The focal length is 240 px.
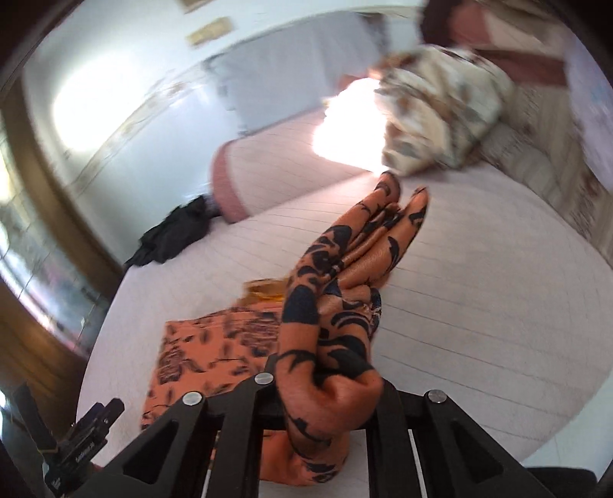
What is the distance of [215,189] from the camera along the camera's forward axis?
2.246ft

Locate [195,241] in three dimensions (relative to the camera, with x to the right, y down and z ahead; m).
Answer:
(-0.360, -0.086, 0.673)

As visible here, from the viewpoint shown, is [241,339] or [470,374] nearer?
[470,374]

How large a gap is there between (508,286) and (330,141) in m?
0.568

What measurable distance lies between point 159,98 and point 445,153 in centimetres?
102.5

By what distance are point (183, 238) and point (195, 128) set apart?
500 mm

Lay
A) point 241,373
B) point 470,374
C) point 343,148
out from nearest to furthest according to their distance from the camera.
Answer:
point 470,374 → point 241,373 → point 343,148

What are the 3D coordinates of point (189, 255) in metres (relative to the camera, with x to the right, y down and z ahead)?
(-0.360, -0.040, 0.635)

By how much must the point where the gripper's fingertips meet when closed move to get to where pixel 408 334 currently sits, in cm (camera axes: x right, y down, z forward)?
(11.9, 4.4, 13.3)

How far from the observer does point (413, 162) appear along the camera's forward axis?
0.461m

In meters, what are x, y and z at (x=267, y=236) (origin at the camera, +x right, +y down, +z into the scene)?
(-0.101, -0.078, 0.550)

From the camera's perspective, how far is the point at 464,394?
18.1 cm

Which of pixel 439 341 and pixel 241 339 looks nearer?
pixel 439 341

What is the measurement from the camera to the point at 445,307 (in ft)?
0.869

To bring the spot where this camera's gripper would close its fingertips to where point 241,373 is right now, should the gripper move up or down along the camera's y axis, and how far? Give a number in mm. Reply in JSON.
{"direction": "down", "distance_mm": 97}

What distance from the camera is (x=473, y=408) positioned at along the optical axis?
16.6cm

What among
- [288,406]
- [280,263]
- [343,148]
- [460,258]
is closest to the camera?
[288,406]

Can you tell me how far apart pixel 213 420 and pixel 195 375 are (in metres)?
0.283

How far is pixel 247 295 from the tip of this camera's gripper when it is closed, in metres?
0.270

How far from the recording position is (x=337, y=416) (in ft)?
0.180

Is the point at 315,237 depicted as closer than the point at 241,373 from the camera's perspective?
No

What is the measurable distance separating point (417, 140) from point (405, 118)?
2.22 inches

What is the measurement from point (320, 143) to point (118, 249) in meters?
1.247

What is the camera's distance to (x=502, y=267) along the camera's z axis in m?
0.260

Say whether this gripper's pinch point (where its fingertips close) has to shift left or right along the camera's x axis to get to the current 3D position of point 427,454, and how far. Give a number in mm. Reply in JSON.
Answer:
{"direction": "right", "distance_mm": 35}

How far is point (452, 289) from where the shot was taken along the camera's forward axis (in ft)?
0.913

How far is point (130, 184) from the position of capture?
33.09 inches
